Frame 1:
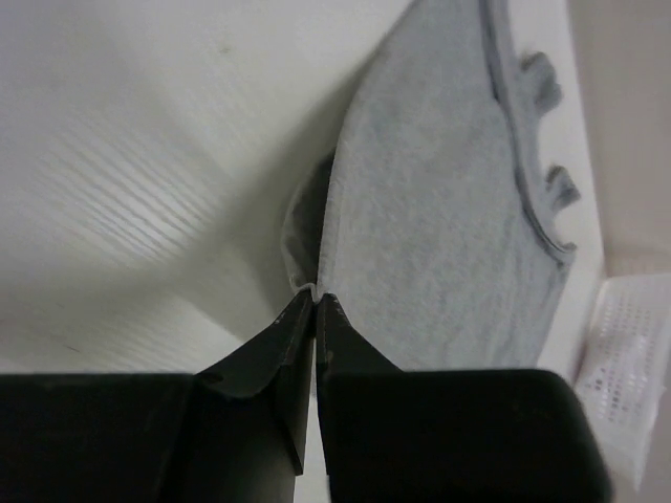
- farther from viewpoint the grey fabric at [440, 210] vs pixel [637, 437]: Pixel [637, 437]
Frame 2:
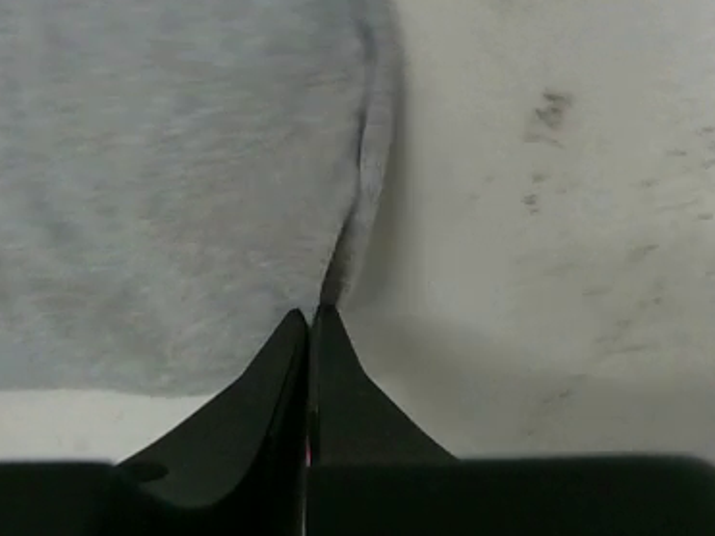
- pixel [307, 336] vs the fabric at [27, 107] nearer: Pixel [307, 336]
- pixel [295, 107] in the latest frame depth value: 0.19 m
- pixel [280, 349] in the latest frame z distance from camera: 0.12 m
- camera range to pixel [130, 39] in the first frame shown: 0.13 m
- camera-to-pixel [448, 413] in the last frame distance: 0.17 m
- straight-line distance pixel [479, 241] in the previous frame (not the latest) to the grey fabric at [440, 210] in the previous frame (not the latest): 0.07 m
